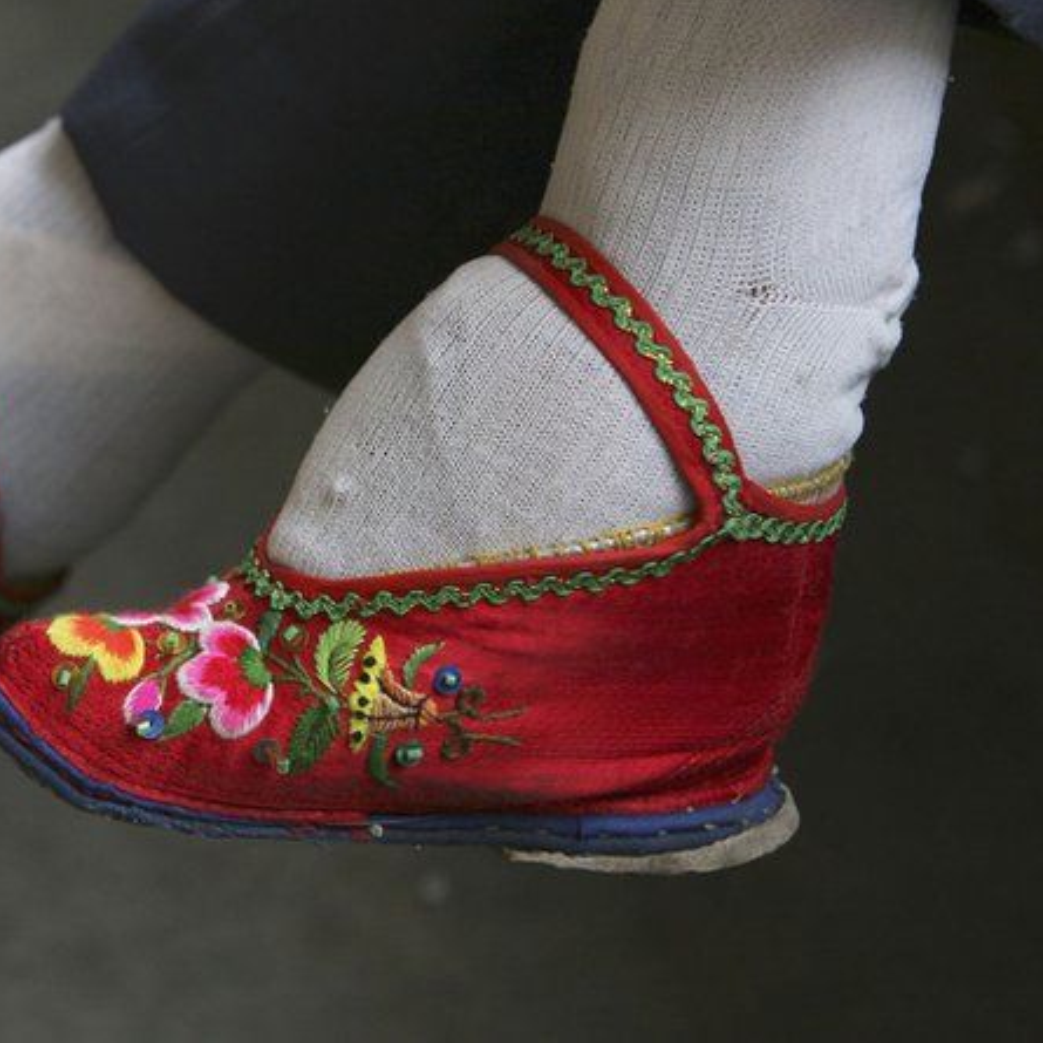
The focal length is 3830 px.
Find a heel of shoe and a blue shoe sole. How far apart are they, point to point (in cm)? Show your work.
Heel of shoe: at (683, 856), depth ≈ 70.0 cm
Blue shoe sole: at (434, 830), depth ≈ 70.3 cm
Offset in the image plane ≈ 4.5 cm
Depth offset = 70.3 - 70.0 = 0.3 cm
Distance = √(offset in the image plane² + depth offset²) = √(4.5² + 0.3²) = 4.5 cm
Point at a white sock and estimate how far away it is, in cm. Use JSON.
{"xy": [701, 219], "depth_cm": 67.3}
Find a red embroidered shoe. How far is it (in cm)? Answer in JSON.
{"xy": [465, 669], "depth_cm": 68.1}
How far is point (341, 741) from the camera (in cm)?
68.6
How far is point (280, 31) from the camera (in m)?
0.751
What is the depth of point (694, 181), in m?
0.673
